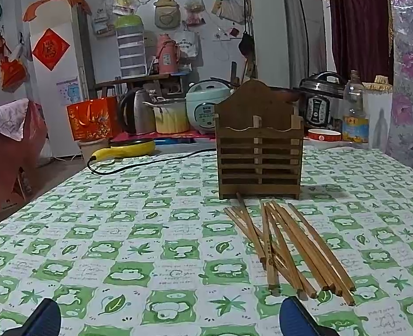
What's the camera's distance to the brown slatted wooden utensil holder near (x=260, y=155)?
~43.8 centimeters
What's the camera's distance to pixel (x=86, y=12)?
~230.8 centimeters
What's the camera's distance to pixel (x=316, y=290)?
~21.8 centimeters
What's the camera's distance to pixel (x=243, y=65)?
~254.4 centimeters
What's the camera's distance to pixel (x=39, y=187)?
~195.0 centimeters
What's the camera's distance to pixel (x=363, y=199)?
~43.6 centimeters
